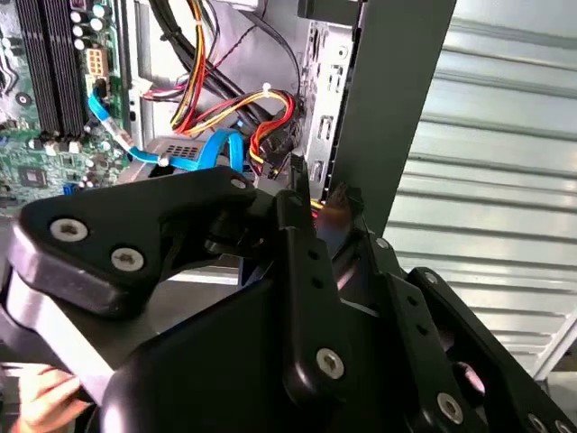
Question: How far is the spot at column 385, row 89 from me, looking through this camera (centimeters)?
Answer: 16.0 cm

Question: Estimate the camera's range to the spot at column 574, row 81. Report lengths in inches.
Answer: 13.3 in

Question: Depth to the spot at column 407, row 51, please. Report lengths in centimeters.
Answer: 15.3 cm

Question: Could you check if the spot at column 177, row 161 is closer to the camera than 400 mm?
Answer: yes

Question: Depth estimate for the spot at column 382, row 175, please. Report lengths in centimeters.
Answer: 18.1 cm

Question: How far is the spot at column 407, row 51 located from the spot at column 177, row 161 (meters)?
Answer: 0.185 m

